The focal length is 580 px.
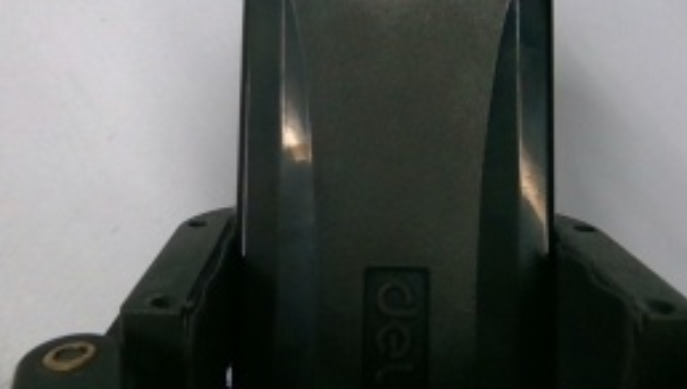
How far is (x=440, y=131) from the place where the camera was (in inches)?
3.15

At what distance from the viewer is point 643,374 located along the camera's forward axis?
0.064m

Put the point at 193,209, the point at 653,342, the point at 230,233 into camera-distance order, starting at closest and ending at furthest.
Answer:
the point at 653,342, the point at 230,233, the point at 193,209

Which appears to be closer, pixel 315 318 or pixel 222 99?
pixel 315 318

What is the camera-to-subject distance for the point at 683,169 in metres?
0.141

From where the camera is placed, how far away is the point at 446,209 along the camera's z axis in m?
0.079

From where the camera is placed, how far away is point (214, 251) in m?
0.077

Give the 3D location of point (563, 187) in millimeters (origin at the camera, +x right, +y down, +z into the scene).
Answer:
(52, -1, 139)

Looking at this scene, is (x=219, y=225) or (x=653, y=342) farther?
(x=219, y=225)

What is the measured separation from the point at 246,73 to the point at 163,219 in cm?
6.1

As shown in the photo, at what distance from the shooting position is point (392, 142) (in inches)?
3.14

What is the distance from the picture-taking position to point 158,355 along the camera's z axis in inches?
2.45

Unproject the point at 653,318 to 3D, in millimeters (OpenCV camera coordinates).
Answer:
(33, 13, 62)

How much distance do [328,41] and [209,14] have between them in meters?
0.071

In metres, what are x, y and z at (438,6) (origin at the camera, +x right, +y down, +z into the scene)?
(0.013, -0.026, 0.082)

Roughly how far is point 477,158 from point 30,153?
0.349ft

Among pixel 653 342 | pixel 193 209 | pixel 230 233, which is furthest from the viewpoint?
pixel 193 209

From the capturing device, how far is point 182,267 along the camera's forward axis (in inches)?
2.86

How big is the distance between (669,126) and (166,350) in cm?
13.2

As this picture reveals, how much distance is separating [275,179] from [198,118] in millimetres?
65

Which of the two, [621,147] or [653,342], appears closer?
[653,342]

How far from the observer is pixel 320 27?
81mm

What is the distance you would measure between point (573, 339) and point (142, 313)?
0.053m
